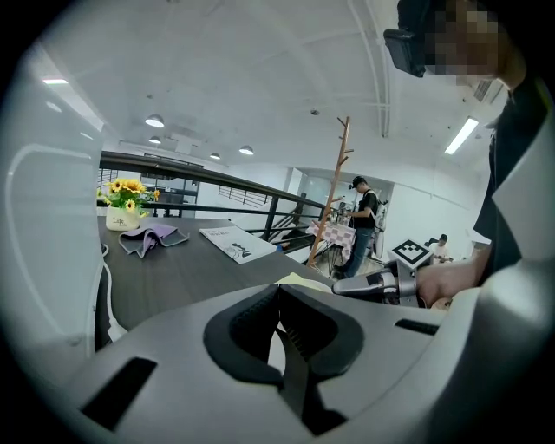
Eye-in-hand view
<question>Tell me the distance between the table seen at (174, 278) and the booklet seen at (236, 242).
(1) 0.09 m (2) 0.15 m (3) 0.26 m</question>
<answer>3</answer>
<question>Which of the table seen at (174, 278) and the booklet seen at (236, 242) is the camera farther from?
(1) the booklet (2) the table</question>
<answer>1</answer>
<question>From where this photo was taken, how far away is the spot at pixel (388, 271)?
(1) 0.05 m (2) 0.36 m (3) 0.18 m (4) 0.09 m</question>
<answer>3</answer>
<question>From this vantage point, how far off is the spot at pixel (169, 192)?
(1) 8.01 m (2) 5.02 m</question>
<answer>2</answer>
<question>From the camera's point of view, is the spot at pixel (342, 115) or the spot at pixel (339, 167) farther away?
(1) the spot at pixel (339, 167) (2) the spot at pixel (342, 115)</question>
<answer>2</answer>
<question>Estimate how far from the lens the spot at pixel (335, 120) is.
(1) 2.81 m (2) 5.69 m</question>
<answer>1</answer>
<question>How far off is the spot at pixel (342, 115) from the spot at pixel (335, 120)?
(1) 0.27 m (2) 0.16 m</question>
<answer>1</answer>
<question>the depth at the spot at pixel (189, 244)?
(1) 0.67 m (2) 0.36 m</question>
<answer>2</answer>
